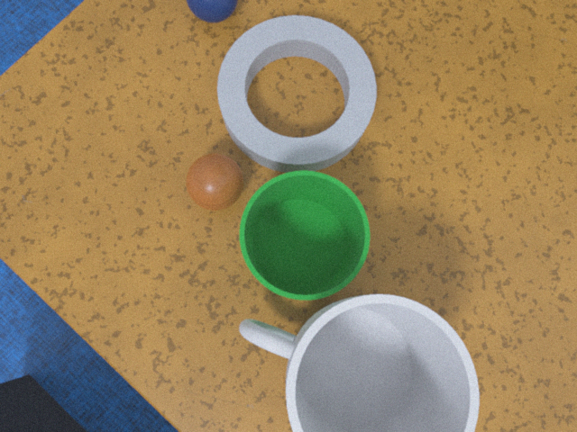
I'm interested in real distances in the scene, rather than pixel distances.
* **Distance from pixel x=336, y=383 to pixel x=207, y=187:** 15.9 centimeters
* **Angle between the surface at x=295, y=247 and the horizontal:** 0°
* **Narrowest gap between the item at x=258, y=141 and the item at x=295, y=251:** 1.6 centimeters
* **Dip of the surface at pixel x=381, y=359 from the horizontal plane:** 0°
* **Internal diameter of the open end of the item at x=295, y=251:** 7.2 centimeters
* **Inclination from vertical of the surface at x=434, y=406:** 3°
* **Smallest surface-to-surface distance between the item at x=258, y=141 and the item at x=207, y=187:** 1.3 centimeters
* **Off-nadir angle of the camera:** 10°
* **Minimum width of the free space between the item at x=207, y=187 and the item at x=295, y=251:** 1.6 centimeters
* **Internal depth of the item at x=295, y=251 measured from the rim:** 5.9 centimeters
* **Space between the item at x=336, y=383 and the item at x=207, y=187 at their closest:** 7.9 centimeters
